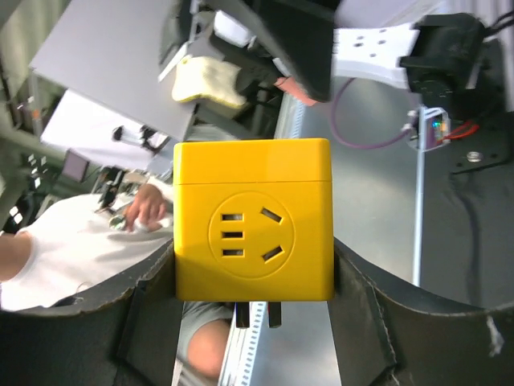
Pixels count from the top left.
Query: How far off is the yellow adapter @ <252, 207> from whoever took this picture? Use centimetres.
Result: 11.1 cm
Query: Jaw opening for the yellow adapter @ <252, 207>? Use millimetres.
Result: 56 mm
